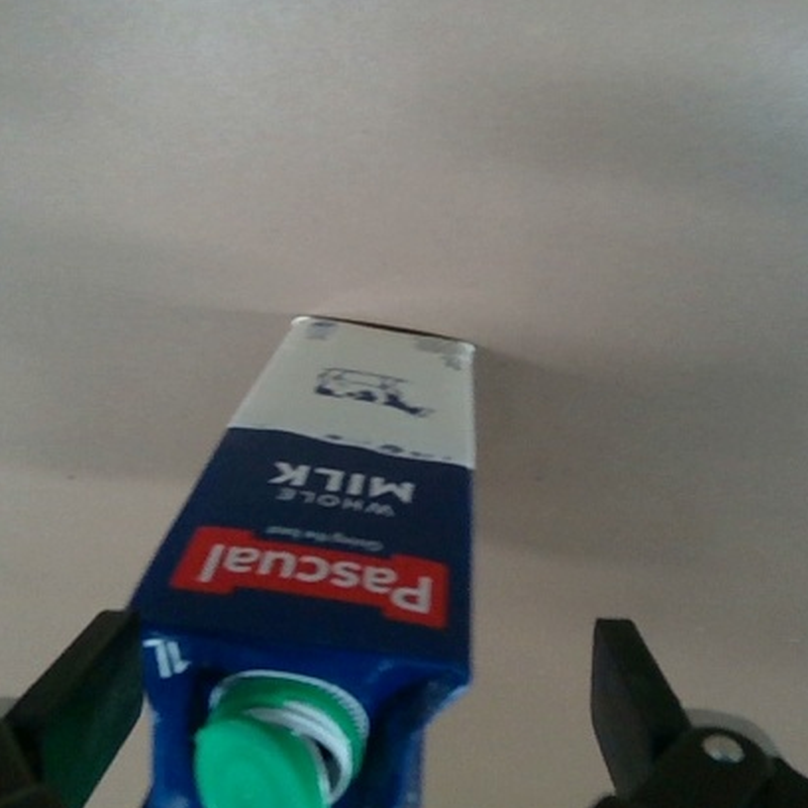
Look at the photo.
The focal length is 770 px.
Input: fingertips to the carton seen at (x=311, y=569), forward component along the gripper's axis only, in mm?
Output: Projected onto the approach axis, the distance from the fingertips to the carton seen at (x=311, y=569) comes to 6mm.
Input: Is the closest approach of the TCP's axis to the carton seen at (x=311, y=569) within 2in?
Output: yep
